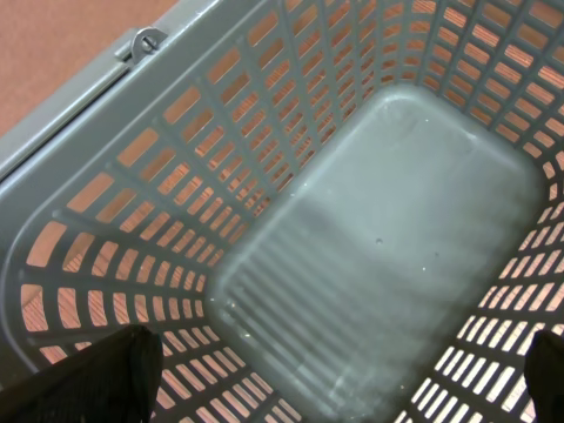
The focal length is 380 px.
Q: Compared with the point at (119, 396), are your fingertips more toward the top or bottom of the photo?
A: The fingertips are closer to the top edge than the point at (119, 396).
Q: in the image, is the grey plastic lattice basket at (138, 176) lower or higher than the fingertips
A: In the image, the grey plastic lattice basket at (138, 176) appears higher than the fingertips.
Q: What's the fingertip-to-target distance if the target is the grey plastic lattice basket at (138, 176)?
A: My estimate: 19.2 centimeters.
